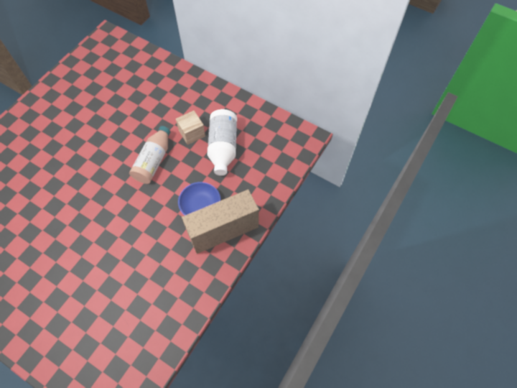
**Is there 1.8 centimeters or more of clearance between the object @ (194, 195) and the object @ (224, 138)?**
Yep.

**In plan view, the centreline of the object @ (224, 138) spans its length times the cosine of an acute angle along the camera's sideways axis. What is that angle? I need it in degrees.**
~89 degrees.

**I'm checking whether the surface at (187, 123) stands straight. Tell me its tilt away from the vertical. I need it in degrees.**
~90 degrees.

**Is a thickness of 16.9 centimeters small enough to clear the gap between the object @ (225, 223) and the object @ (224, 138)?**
Nope.

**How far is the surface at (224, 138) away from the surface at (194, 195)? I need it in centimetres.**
~15.5 centimeters.

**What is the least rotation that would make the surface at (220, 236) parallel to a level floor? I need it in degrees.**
~90 degrees.

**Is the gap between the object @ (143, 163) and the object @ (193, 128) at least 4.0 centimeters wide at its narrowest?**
Nope.

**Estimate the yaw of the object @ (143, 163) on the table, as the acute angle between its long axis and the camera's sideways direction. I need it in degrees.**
~71 degrees.

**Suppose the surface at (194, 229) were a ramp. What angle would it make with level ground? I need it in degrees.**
~0 degrees.

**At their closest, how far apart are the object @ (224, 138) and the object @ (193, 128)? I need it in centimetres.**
~1.4 centimeters.

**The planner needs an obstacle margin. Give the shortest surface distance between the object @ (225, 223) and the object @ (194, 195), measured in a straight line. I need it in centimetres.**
~0.7 centimeters.

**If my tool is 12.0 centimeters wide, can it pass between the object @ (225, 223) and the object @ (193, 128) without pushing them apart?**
Yep.

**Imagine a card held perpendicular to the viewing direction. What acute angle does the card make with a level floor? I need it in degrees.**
~27 degrees.

